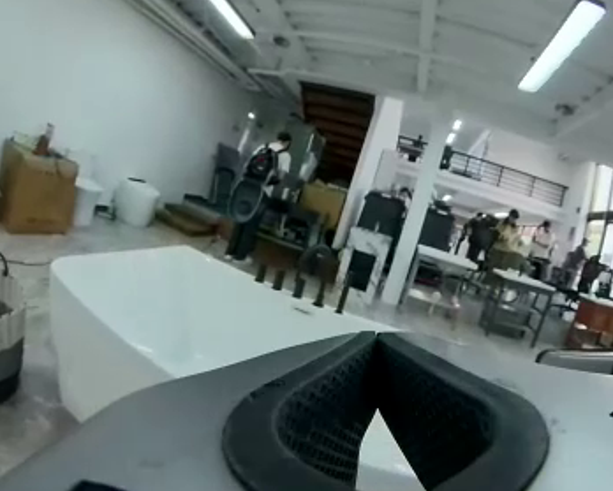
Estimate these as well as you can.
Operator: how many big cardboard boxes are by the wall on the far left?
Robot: just one
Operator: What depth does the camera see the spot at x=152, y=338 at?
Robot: 1.17m
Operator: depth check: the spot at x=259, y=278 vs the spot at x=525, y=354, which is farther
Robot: the spot at x=525, y=354
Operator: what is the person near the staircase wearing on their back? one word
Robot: backpack
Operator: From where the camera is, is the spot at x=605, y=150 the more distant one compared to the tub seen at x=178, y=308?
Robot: yes
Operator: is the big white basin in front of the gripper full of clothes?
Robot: no, there aren't any clothes in it.
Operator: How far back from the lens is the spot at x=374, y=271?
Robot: 2.84m
